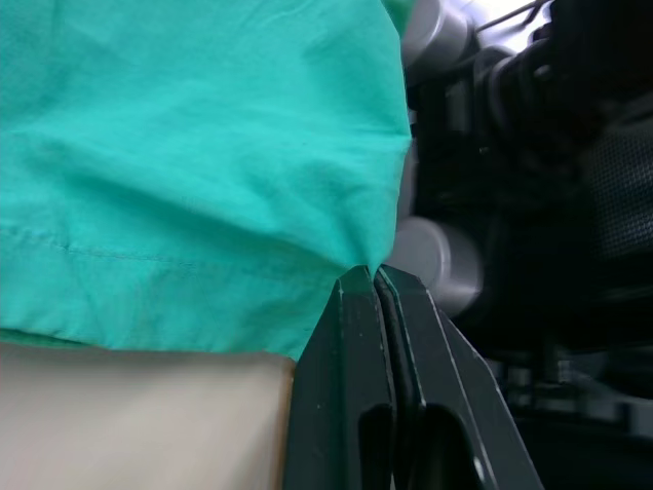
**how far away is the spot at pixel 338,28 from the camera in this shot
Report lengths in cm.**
13cm.

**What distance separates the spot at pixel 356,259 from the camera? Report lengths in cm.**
10cm.

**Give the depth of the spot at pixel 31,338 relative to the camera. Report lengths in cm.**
9cm.

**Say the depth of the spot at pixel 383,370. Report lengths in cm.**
6cm.

